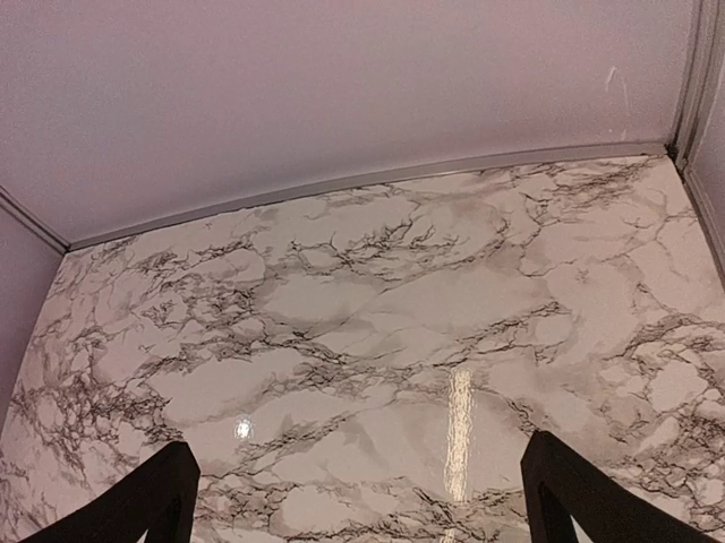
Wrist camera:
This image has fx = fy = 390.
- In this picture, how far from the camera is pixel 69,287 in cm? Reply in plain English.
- Measured from the camera, pixel 69,287 is 64.3 cm away.
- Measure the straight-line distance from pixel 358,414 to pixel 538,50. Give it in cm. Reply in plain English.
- Pixel 538,50 lies at a distance from pixel 358,414 of about 39.0 cm.
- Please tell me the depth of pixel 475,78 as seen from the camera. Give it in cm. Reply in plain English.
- Pixel 475,78 lies at roughly 36.2 cm from the camera.
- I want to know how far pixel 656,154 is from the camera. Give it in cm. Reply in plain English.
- The range from the camera to pixel 656,154 is 35.0 cm.
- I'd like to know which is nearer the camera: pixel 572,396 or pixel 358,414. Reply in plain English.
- Pixel 572,396 and pixel 358,414 differ in depth, and the closer of them is pixel 572,396.
